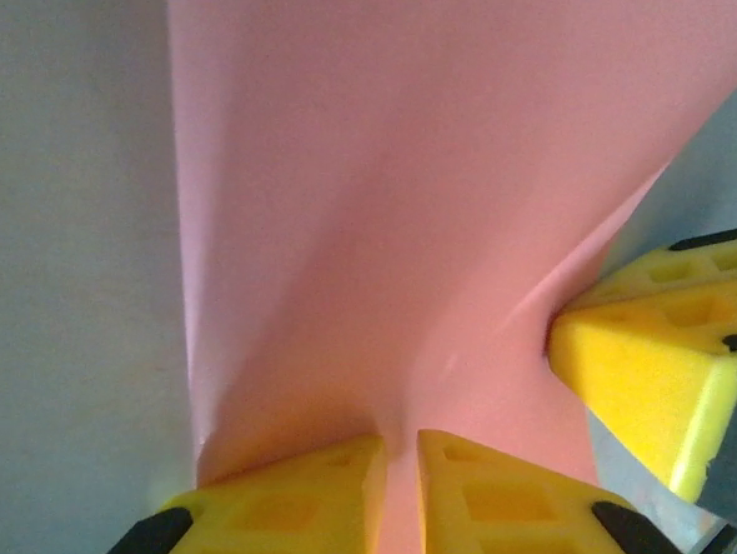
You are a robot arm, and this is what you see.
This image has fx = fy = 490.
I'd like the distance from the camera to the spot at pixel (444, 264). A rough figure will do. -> It's 8 centimetres away.
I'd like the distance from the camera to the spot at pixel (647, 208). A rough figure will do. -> It's 12 centimetres away.
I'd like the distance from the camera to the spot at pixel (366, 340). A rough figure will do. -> It's 8 centimetres away.
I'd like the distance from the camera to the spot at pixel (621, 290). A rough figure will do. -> It's 11 centimetres away.
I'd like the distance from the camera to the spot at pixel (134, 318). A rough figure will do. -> It's 6 centimetres away.
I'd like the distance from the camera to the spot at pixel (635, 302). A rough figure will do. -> It's 10 centimetres away.
